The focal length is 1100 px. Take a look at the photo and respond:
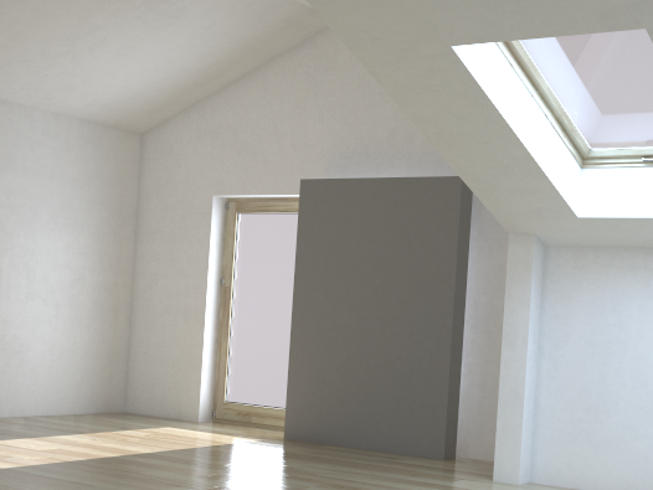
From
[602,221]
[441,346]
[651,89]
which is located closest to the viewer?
[651,89]

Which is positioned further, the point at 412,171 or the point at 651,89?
the point at 412,171

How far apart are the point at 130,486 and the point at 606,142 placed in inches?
140

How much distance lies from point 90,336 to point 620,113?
6045mm

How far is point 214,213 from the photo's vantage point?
35.0 feet

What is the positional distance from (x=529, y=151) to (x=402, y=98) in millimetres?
815

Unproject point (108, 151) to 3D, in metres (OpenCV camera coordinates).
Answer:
(-2.07, -0.88, 10.92)

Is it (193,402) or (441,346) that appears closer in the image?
(441,346)

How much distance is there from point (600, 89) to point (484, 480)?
280cm

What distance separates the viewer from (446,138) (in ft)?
21.7

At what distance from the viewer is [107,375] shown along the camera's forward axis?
10902 millimetres

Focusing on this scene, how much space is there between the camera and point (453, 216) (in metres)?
8.67

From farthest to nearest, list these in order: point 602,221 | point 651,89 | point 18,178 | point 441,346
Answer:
point 18,178 → point 441,346 → point 602,221 → point 651,89

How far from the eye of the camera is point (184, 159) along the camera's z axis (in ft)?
35.8

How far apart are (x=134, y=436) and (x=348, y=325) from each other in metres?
1.95

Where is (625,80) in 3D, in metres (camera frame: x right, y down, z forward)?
(1.69, -0.93, 6.19)

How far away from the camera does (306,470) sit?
7.50 meters

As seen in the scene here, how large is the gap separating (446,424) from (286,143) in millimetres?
3128

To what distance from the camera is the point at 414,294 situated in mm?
8822

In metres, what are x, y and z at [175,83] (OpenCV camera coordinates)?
(-1.36, -1.46, 10.39)

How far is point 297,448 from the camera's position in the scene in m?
8.78

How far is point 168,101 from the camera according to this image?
10.7m

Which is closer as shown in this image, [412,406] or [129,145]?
[412,406]
